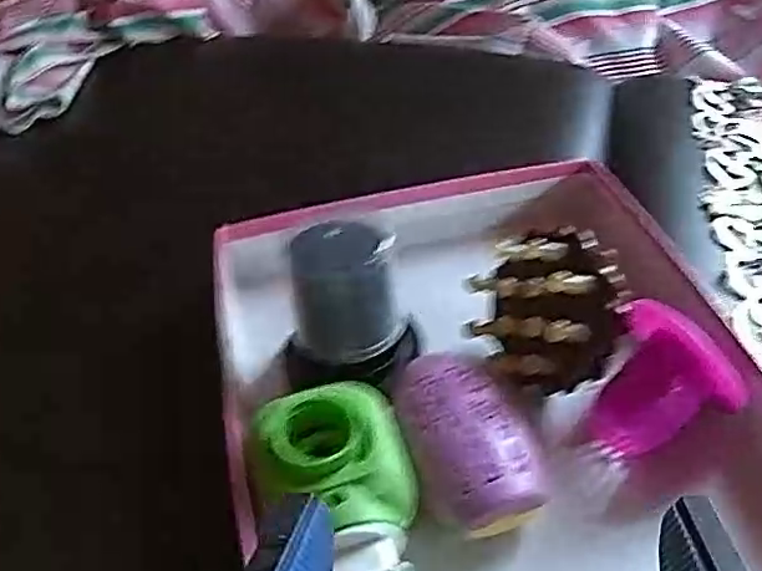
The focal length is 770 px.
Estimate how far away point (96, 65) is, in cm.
56.2
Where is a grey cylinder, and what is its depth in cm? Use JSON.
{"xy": [345, 291], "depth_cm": 27.1}
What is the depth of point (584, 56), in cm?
67.2
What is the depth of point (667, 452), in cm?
28.2
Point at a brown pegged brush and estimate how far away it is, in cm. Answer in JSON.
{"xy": [550, 316], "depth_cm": 28.3}
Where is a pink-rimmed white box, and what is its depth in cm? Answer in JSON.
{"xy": [413, 203], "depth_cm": 36.3}
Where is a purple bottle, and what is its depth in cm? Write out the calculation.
Position in the image: (476, 459)
Edge pixels: (412, 458), (532, 421)
Span in pixels = √((532 - 412)² + (458 - 421)²) = 126 px
Physical span ≈ 4.4 cm
Distance from the camera = focal length · physical span / span in pixels = 770 · 4.4 / 126 = 26.9 cm
